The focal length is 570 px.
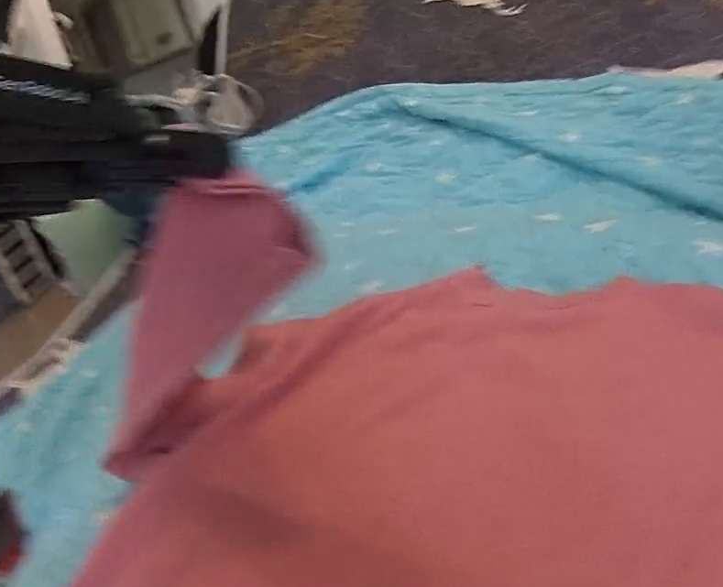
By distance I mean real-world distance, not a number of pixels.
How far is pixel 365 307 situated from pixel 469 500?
187 millimetres

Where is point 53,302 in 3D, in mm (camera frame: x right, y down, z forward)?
(-2040, -75, 3371)

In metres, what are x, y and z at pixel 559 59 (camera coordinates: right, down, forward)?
(0.296, -0.403, 0.841)

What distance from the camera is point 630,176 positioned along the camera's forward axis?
0.595m

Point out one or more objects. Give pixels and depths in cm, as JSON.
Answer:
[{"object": "turquoise star-print blanket", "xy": [553, 172], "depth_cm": 66.3}]

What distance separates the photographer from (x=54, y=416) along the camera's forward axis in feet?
2.329

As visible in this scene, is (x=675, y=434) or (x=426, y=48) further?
(x=426, y=48)

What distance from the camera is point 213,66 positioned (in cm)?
138.3

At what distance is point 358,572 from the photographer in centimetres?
19.8

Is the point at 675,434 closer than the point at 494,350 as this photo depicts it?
Yes

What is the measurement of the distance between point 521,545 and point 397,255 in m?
0.331

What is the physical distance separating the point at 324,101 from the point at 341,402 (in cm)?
98.6

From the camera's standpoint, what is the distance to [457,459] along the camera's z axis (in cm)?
23.5

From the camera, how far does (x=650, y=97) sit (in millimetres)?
650

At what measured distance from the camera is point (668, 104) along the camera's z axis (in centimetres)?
62.9

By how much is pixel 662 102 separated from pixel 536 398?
578mm

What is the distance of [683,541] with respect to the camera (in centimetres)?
16.0

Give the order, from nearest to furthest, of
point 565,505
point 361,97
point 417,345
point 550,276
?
point 565,505
point 417,345
point 550,276
point 361,97
